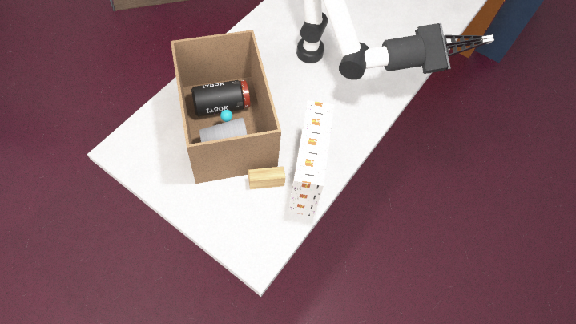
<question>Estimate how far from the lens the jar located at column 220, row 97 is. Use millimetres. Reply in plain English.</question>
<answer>The jar located at column 220, row 97 sits 1080 millimetres from the camera.</answer>
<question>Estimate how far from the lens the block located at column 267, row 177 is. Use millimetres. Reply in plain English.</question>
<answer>The block located at column 267, row 177 sits 1012 millimetres from the camera.</answer>
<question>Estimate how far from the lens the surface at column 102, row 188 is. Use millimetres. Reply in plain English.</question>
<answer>The surface at column 102, row 188 sits 1991 millimetres from the camera.</answer>
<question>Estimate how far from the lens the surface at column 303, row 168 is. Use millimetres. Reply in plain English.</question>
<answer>The surface at column 303, row 168 sits 898 millimetres from the camera.</answer>
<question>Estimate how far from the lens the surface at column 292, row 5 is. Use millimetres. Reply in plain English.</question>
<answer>The surface at column 292, row 5 sits 1360 millimetres from the camera.</answer>
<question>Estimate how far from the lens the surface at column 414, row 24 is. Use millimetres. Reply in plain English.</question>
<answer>The surface at column 414, row 24 sits 1353 millimetres from the camera.</answer>
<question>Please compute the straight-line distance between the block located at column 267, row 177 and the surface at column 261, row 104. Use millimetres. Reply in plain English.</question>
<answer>Measured point to point, the block located at column 267, row 177 and the surface at column 261, row 104 are 204 millimetres apart.</answer>
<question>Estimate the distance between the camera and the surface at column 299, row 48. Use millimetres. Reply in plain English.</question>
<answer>The camera depth at the surface at column 299, row 48 is 1229 millimetres.</answer>
